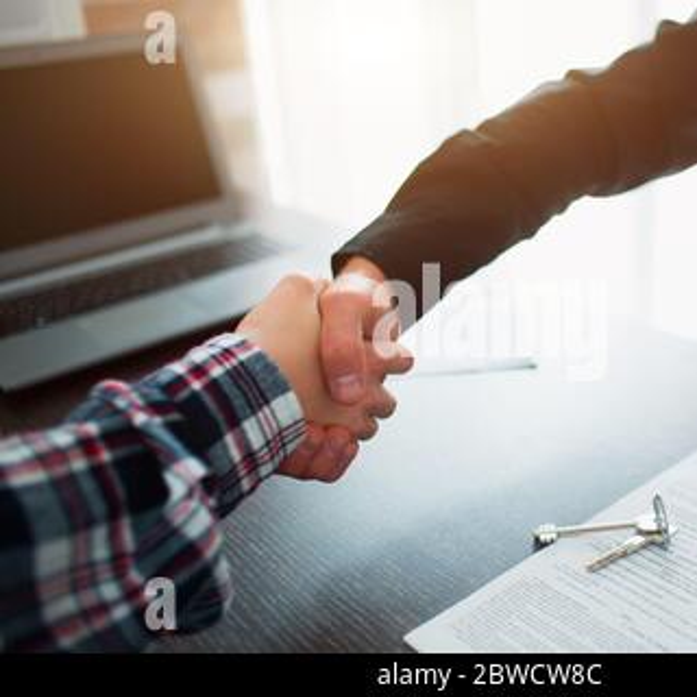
What is the longest measurement of the metal key near <582, 530> (centimeters)? Return JSON.
=> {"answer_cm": 7.4}
The bunch of keys near <624, 549> and the metal key near <582, 530>: distance (centimeters)? Return JSON.
=> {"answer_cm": 2.9}
